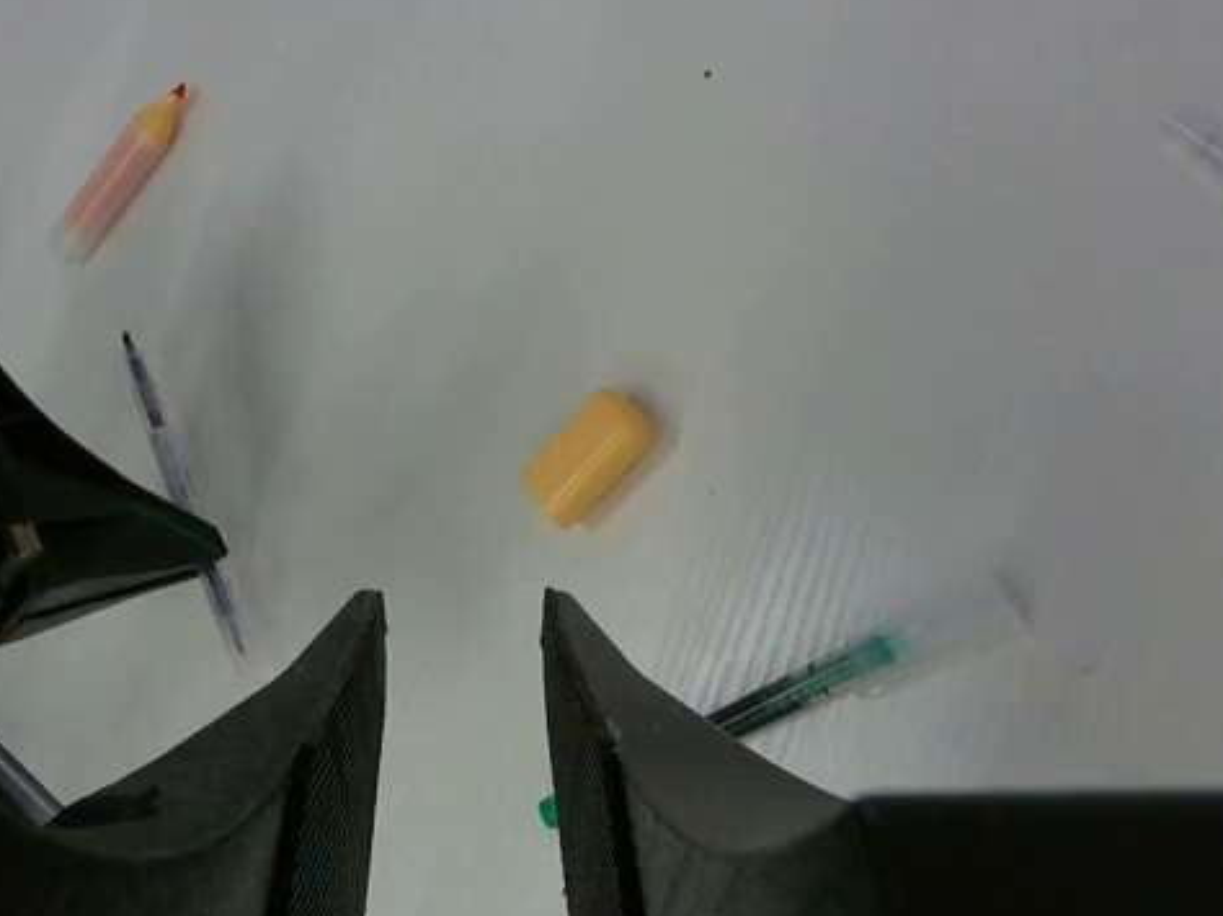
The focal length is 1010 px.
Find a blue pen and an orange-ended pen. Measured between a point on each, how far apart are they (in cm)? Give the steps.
Blue pen: pixel (176, 476), depth ≈ 42.2 cm
Orange-ended pen: pixel (143, 145), depth ≈ 46.0 cm
Gap across the image ≈ 15.4 cm
Depth gap = 46.0 - 42.2 = 3.8 cm
Straight-line distance = sqrt(gap across the image^2 + depth gap^2) = sqrt(15.4^2 + 3.8^2) = 15.9 cm
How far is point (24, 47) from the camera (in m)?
0.561
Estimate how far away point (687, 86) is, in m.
0.318
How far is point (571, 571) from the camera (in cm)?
31.2
